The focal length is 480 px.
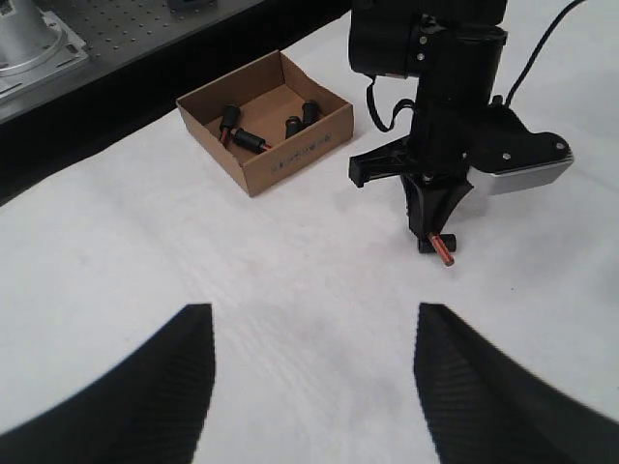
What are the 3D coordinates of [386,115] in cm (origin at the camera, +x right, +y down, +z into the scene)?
(9.5, -12.0, 59.7)

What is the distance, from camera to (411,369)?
0.338ft

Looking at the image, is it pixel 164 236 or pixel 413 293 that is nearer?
pixel 413 293

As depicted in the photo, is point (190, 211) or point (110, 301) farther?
point (190, 211)

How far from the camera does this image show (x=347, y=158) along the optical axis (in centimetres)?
55.9

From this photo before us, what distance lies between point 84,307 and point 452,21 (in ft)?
1.347

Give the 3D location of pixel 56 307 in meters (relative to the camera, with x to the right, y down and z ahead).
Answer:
(-0.248, 0.094, 0.471)

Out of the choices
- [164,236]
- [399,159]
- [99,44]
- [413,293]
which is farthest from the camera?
[99,44]

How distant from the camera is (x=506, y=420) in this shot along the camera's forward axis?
0.233 ft

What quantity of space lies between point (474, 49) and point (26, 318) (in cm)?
46.1

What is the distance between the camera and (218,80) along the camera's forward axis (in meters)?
0.582

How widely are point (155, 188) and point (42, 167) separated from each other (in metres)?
0.169

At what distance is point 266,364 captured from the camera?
0.418m

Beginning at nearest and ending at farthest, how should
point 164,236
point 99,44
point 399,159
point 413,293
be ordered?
point 399,159
point 413,293
point 164,236
point 99,44

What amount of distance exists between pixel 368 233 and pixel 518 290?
0.150 meters

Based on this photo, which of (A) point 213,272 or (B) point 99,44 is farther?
(B) point 99,44

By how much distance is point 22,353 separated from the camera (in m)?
0.445

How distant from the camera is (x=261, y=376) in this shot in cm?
41.2

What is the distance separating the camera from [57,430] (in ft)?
0.217

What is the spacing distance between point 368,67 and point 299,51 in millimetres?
373

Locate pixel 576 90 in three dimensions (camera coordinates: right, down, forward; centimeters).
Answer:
(32.8, -14.9, 59.4)

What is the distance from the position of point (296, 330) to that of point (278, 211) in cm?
14.0

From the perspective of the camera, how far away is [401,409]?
38.7 centimetres
